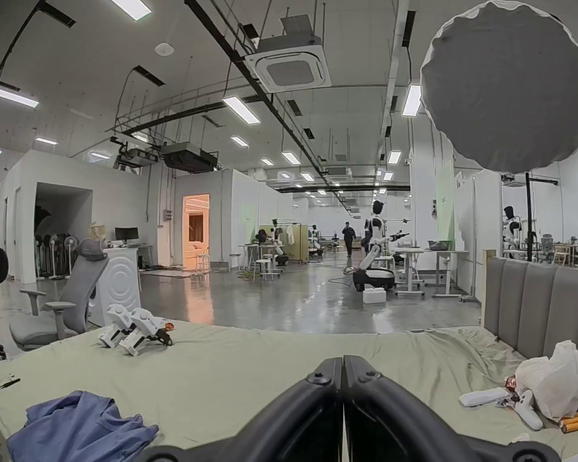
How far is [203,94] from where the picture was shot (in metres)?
6.739

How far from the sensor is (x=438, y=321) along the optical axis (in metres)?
2.333

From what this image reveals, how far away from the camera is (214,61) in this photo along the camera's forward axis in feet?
17.780

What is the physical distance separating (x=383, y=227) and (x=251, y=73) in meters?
3.613

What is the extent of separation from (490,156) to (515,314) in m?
0.765

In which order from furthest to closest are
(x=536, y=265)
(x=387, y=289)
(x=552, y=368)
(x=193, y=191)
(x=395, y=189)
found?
(x=193, y=191)
(x=395, y=189)
(x=387, y=289)
(x=536, y=265)
(x=552, y=368)

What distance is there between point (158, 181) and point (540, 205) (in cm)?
1333.1

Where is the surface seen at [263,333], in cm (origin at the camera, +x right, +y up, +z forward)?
(-13.8, -49.1, 119.9)

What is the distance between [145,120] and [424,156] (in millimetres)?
8749

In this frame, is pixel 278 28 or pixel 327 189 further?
pixel 327 189

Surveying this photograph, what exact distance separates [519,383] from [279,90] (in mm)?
4362

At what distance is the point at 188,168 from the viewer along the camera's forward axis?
7.668 m

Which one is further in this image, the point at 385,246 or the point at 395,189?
the point at 395,189

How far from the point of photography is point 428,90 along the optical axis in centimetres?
97.2

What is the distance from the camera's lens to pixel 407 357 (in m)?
0.797

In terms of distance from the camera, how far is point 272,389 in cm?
69.0

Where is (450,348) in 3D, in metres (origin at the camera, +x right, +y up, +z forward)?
(0.610, -0.460, 0.791)

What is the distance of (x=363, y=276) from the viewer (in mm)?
4060

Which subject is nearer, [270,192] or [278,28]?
[278,28]

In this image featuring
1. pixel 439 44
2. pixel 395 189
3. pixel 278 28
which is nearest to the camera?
pixel 439 44

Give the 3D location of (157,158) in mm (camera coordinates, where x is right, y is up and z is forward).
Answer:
(-4294, 2304, 7564)

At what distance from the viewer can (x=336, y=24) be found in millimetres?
4209

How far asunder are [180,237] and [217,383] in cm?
766.0
